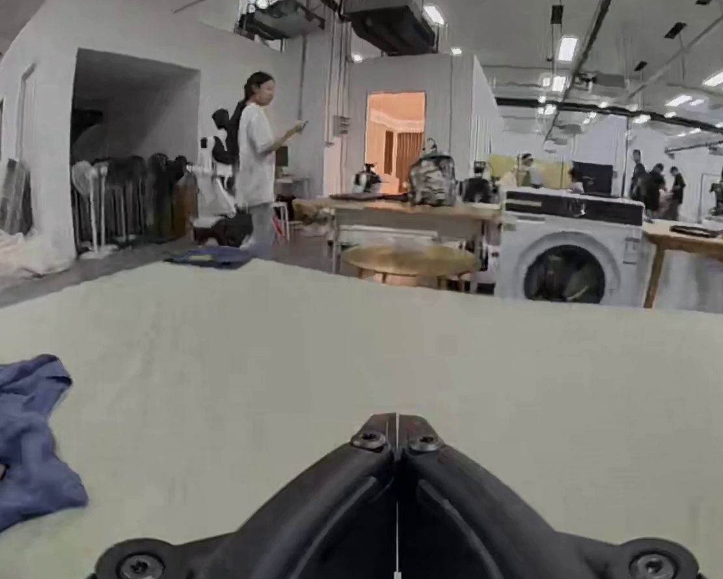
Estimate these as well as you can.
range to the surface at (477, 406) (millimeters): 514
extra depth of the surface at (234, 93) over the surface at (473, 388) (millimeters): 4380
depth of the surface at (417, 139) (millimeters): 6178
